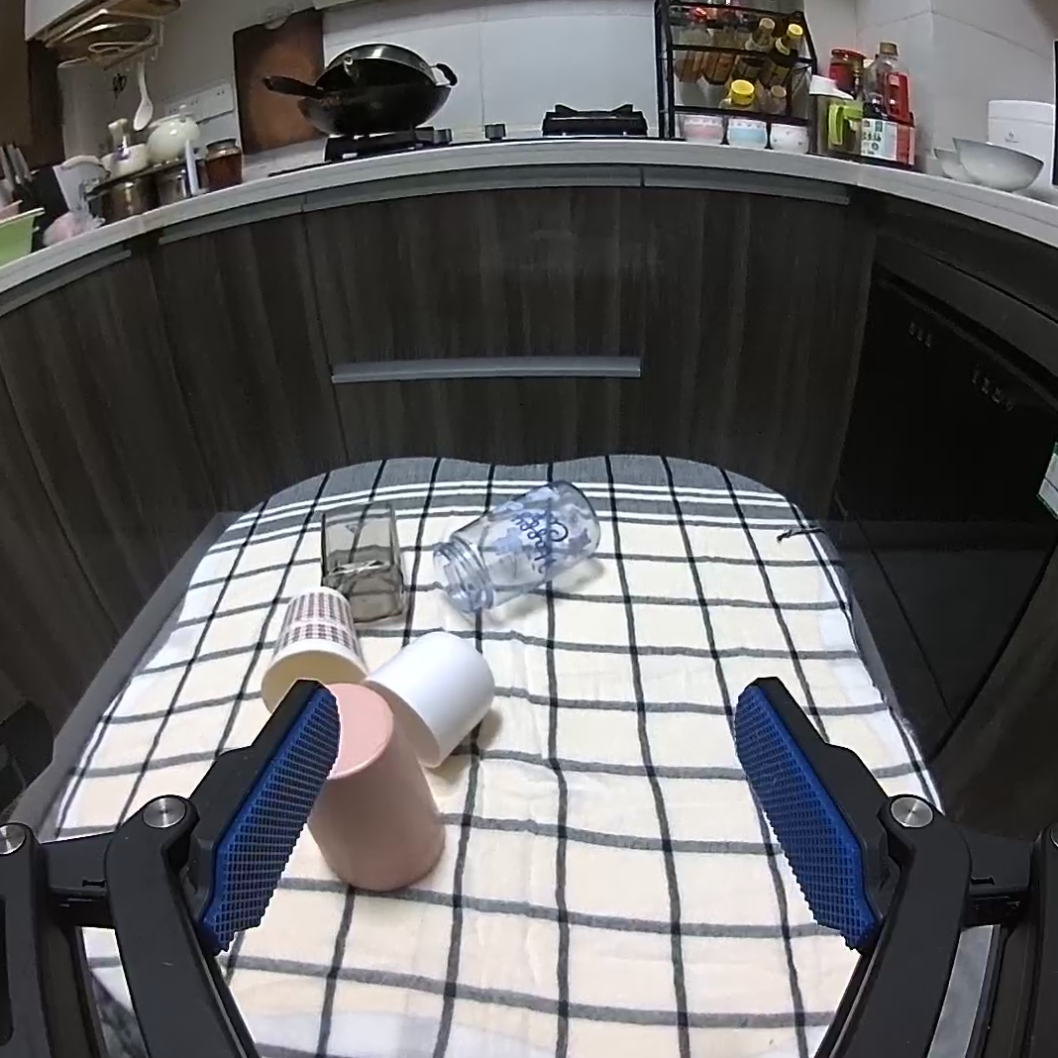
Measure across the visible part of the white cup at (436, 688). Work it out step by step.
True size ~ 6.4 cm
Edge pixels: (407, 647), (468, 732)
Size in pixels = sqrt((468 - 407)**2 + (732 - 647)**2) = 105 px
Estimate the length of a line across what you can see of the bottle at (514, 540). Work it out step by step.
True size ~ 7.0 cm
Edge pixels: (499, 505), (536, 588)
Size in pixels = sqrt((536 - 499)**2 + (588 - 505)**2) = 91 px
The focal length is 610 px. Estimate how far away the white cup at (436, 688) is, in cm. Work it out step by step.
Depth = focal length * true size / size in pixels = 610 * 6.4 / 105 = 37.2 cm
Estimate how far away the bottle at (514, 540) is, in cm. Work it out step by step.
Depth = focal length * true size / size in pixels = 610 * 7.0 / 91 = 46.9 cm
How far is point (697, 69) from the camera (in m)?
1.101
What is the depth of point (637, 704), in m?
0.397
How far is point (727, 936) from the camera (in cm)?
25.6
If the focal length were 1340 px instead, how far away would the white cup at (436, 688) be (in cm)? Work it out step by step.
Depth = focal length * true size / size in pixels = 1340 * 6.4 / 105 = 81.7 cm
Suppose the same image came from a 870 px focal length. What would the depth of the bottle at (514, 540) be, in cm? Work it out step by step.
Depth = focal length * true size / size in pixels = 870 * 7.0 / 91 = 66.9 cm
